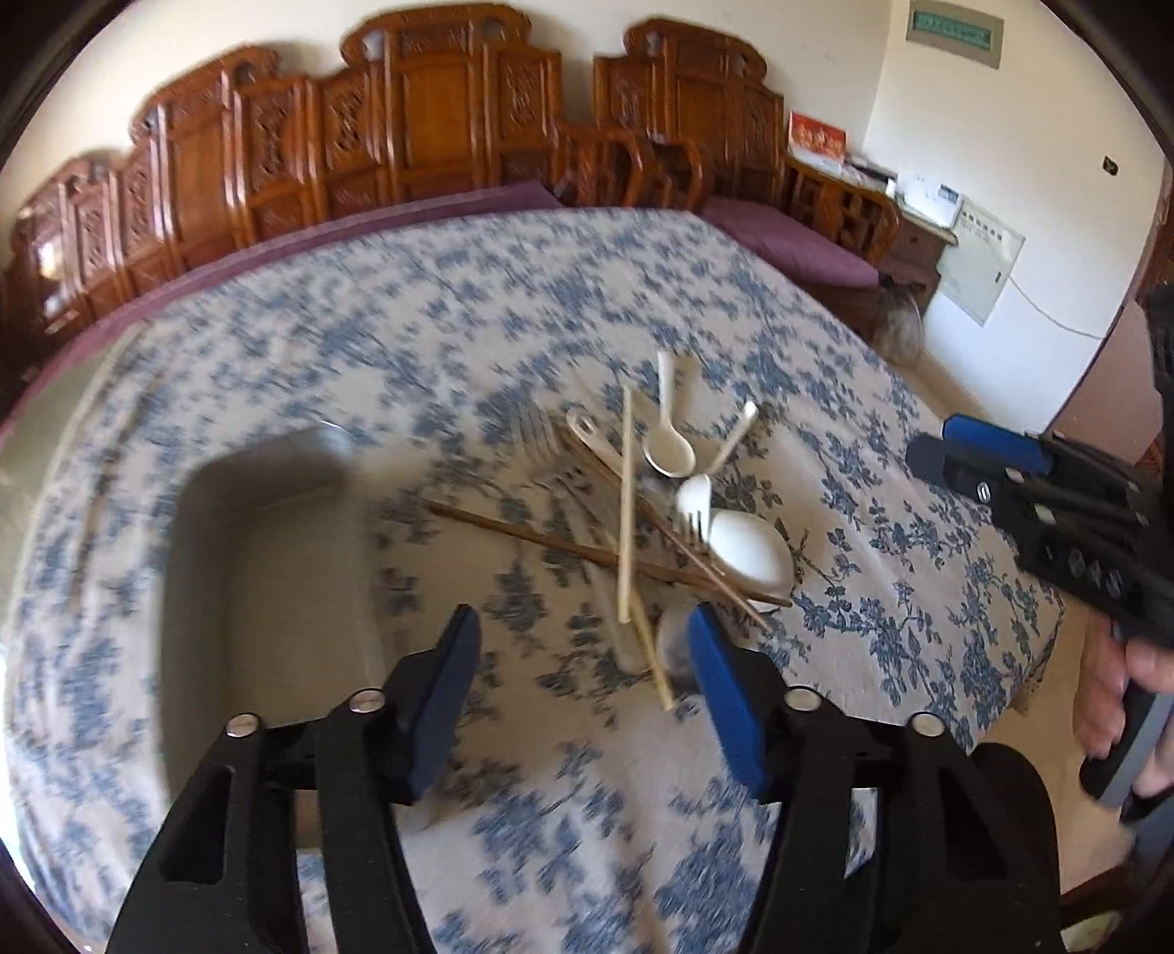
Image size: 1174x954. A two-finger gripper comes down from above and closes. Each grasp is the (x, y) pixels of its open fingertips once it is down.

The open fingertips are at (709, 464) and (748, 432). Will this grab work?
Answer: No

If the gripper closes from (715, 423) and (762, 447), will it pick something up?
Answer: Yes

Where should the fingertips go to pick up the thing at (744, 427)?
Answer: [[718, 427], [757, 447]]

